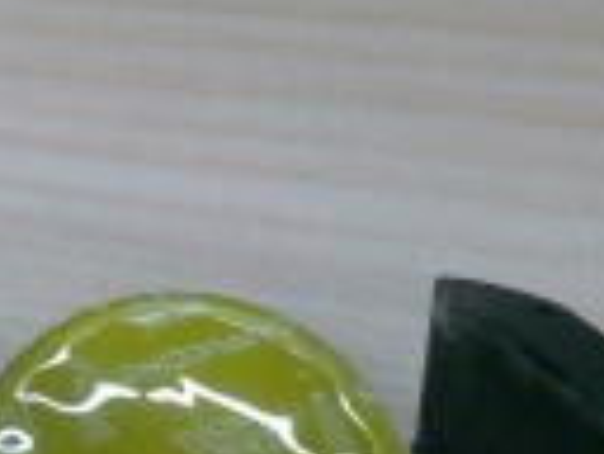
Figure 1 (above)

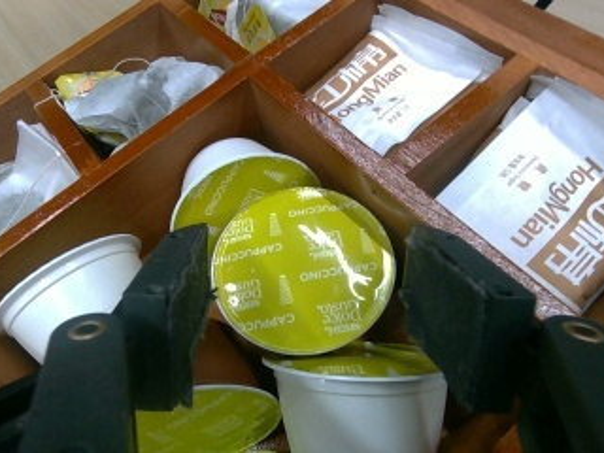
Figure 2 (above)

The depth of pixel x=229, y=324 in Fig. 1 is 9.9 cm.
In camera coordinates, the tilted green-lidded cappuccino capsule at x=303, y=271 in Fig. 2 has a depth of 11.1 cm.
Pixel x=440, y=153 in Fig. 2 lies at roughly 12.1 cm from the camera.
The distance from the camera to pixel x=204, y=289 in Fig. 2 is 8.5 cm.
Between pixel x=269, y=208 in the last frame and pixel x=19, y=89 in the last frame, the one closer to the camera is pixel x=269, y=208 in the last frame.
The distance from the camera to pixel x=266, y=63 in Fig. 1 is 19.0 cm.
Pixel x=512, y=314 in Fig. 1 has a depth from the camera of 9.0 cm.
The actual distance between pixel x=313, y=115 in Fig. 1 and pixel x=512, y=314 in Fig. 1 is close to 10.1 cm.
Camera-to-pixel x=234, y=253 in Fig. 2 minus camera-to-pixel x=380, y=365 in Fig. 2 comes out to 2.0 cm.
